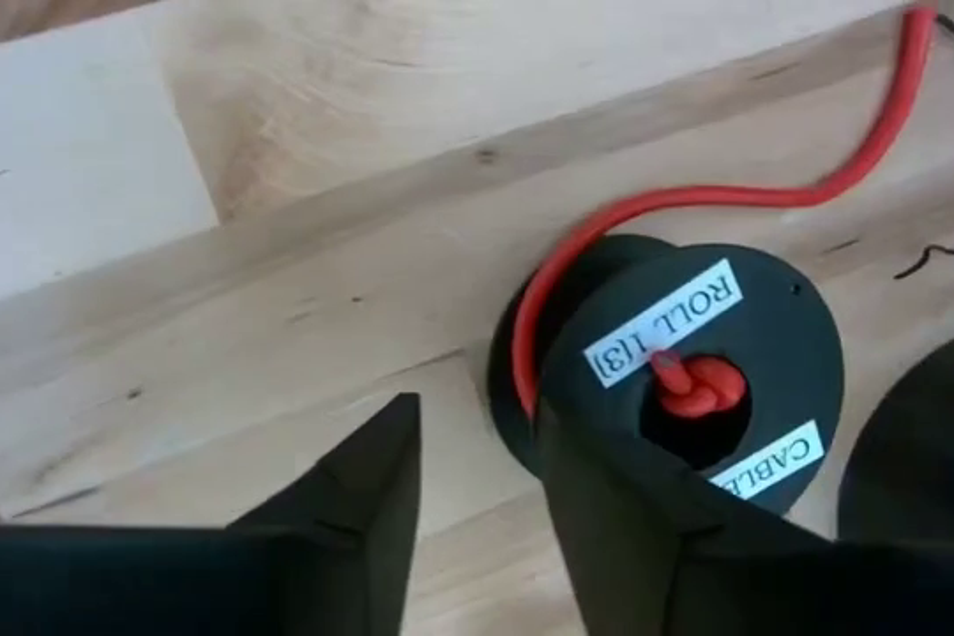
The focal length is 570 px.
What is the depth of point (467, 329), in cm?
13.6
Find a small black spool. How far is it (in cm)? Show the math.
Position in the image: (771, 334)
Edges: (554, 290), (837, 407)
Span in pixels = √((837 - 554)² + (407 - 290)²) = 306 px
Actual span ≈ 6.5 cm
Distance = focal length × actual span / span in pixels = 570 × 6.5 / 306 = 12.1 cm
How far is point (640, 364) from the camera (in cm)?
11.5
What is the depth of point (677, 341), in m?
0.115
